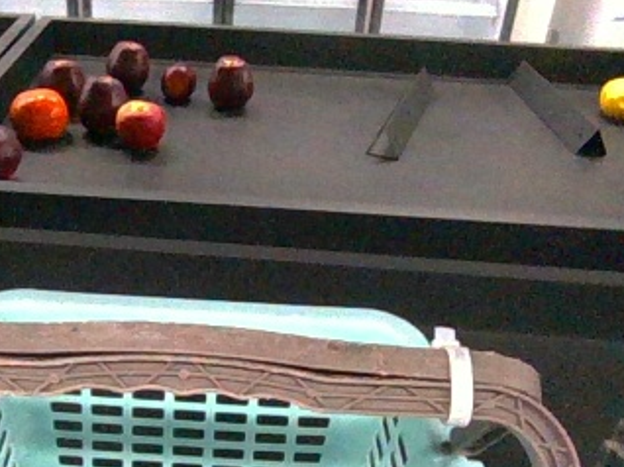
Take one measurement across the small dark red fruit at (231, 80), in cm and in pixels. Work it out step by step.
True size ≈ 9.0 cm
Endpoints: (231, 55), (231, 110)
Size in the image = 110 - 55 = 55 px
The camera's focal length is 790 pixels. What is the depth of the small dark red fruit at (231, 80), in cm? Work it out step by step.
Depth = focal length · true size / size in the image = 790 · 9.0 / 55 = 129.3 cm
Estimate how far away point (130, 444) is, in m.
0.540
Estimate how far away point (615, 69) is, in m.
1.491
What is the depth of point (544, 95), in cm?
137.6
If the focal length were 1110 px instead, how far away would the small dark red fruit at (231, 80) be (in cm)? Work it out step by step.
Depth = focal length · true size / size in the image = 1110 · 9.0 / 55 = 181.6 cm
